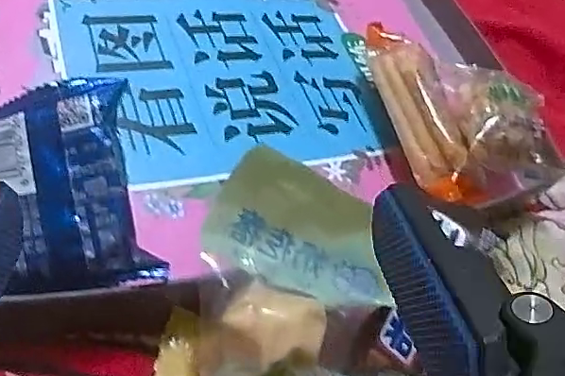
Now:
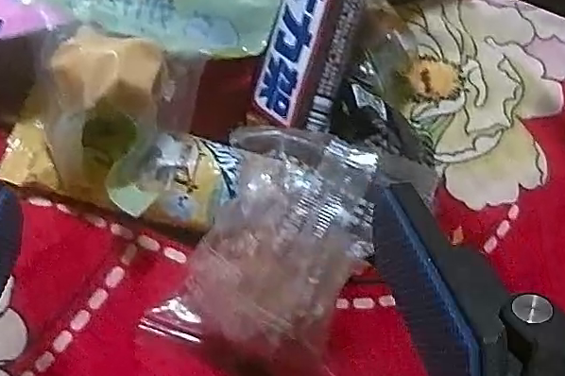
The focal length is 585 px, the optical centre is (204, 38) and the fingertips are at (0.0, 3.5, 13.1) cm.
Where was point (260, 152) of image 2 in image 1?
out of view
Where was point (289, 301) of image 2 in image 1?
out of view
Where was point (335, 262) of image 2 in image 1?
out of view
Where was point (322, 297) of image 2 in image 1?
out of view
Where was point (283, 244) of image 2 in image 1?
out of view
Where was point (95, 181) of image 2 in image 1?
out of view
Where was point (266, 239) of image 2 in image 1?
out of view
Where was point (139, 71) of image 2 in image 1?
[311, 337]
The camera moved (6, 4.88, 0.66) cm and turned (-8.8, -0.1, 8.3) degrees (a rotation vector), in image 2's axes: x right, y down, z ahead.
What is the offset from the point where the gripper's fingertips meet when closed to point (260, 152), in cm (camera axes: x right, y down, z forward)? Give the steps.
Match in image 1: out of view, so can't triangulate
Depth ~ 15.1 cm
Right of the camera = (x - centre x) * depth / focal length = (260 - 204) * 15.1 / 585 = 1.4 cm
Down from the camera = (y - centre y) * depth / focal length = (152 - 38) * 15.1 / 585 = 2.9 cm
From the fingertips = (right, down, depth) - fingertips = (1.4, 2.9, 15.1) - (0.0, 3.5, 13.1) = (1.4, -0.6, 2.0) cm
Between the fingers? no
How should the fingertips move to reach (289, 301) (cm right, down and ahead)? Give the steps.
Match in image 1: out of view, so can't triangulate
Depth ~ 13.4 cm
Right of the camera ~ 2.1 cm
Down from the camera ~ 6.6 cm
From the fingertips = (right, down, depth) - fingertips = (2.1, 6.6, 13.4) - (0.0, 3.5, 13.1) = (2.1, 3.1, 0.3) cm
Between the fingers? no
